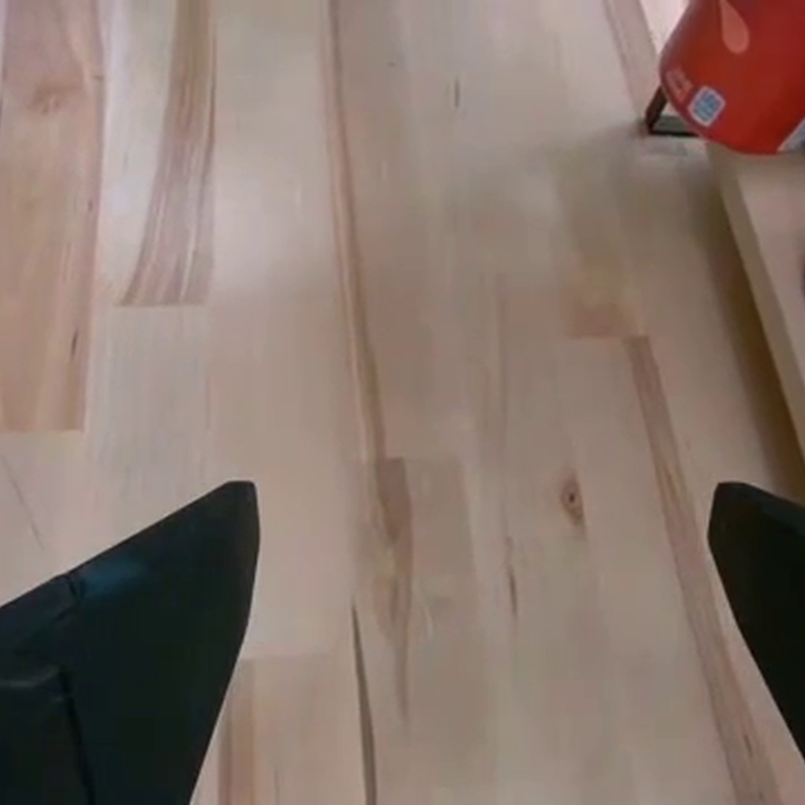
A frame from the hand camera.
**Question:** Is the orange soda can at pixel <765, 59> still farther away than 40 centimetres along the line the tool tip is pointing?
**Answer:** no

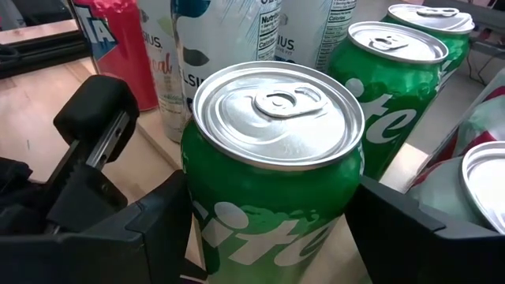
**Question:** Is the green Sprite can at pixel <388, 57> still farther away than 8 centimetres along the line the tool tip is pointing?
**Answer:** no

